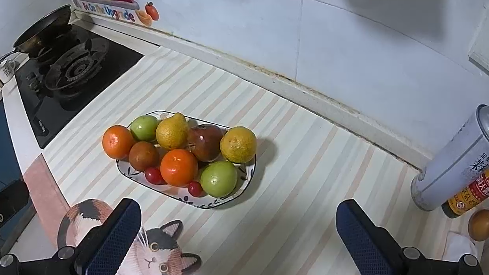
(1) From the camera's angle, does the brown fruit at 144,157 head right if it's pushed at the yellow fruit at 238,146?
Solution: yes
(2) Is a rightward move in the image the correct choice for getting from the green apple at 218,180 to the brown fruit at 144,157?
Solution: no
